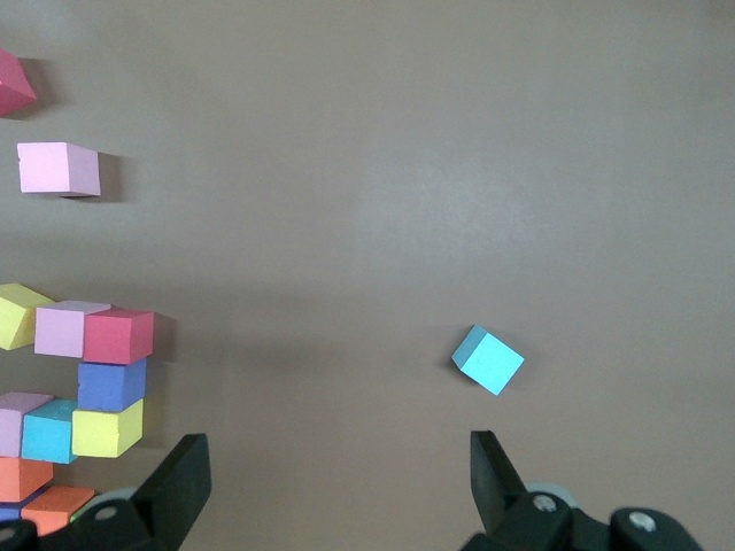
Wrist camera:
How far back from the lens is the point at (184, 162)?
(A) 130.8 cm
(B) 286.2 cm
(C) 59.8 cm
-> (C)
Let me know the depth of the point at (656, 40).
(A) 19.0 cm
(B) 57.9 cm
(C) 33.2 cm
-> (B)
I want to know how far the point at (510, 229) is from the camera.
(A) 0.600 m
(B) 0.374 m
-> (A)
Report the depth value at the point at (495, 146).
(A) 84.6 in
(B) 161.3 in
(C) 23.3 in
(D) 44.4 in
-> (C)
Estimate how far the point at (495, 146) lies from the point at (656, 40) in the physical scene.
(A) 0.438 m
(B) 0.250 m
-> (B)
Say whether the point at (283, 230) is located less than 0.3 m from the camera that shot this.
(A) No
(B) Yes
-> (A)
